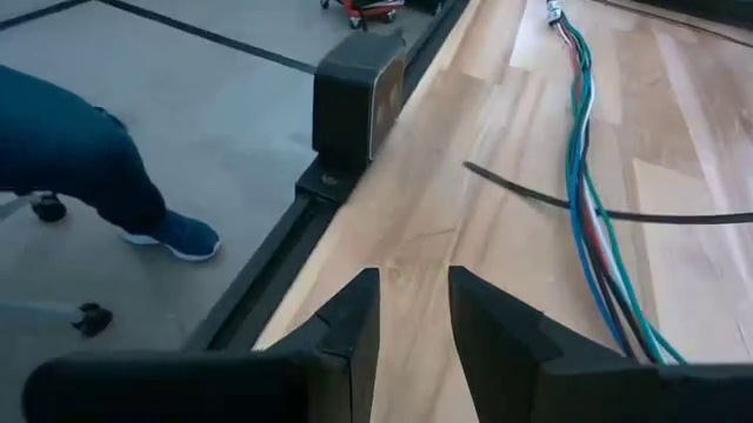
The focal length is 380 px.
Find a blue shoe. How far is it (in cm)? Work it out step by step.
Location: (184, 234)
Opposite edges: (168, 248), (179, 214)
Apparent size = √((179 - 168)² + (248 - 214)²) = 36 px
Real size ≈ 8.9 cm
Distance from the camera = focal length · real size / apparent size = 380 · 8.9 / 36 = 93.9 cm
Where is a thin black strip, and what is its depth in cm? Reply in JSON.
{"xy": [286, 64], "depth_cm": 161.3}
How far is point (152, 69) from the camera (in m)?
1.46
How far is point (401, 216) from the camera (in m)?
0.17
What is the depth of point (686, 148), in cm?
24.6
